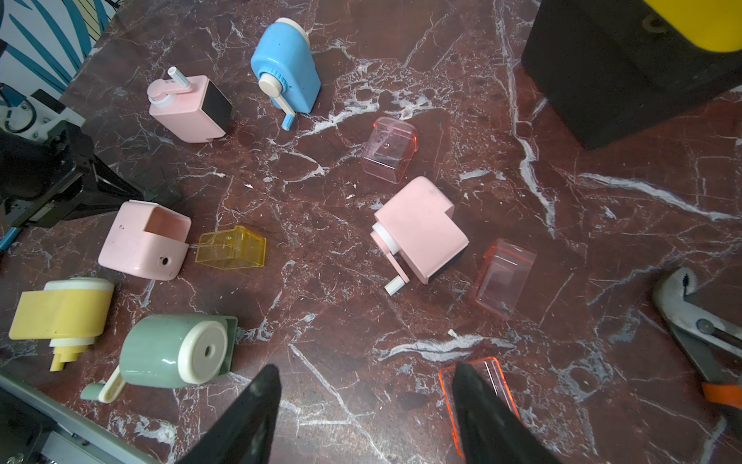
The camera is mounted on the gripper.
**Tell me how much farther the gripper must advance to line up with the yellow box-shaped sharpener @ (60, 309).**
~15.9 centimetres

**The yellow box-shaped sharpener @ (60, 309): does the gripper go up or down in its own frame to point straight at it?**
Down

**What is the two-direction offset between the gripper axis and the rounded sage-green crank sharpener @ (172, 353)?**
Left: 16.0 centimetres, down: 9.4 centimetres

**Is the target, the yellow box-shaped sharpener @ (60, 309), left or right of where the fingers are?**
Left

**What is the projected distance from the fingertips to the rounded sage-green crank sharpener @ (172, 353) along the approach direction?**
~8.6 centimetres

